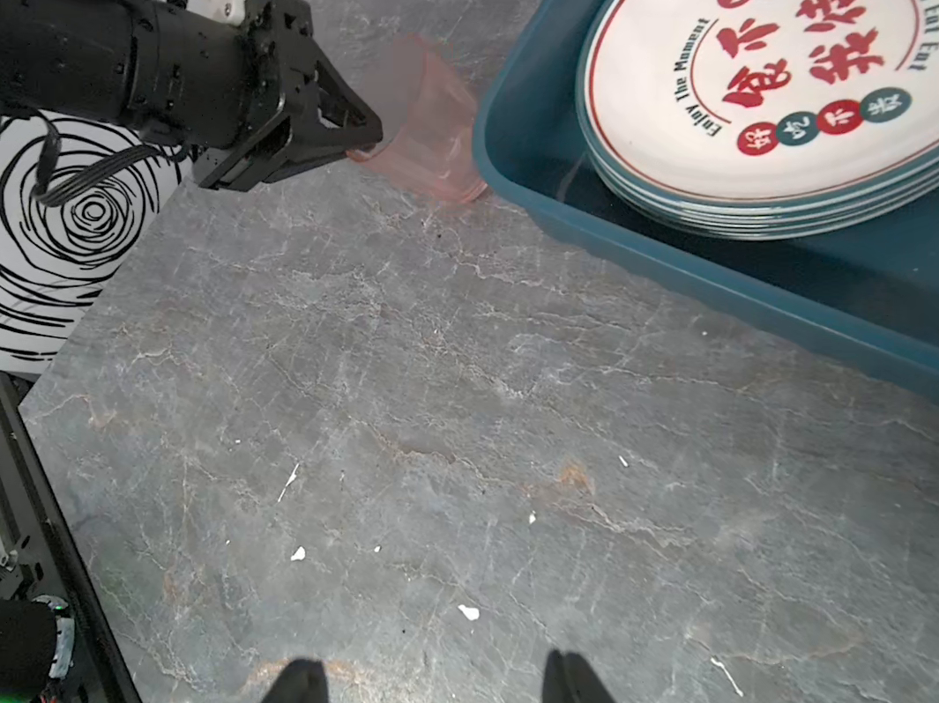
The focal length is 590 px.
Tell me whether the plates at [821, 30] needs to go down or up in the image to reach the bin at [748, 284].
Down.

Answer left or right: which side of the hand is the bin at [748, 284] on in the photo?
Right.

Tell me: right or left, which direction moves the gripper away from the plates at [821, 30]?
Left.

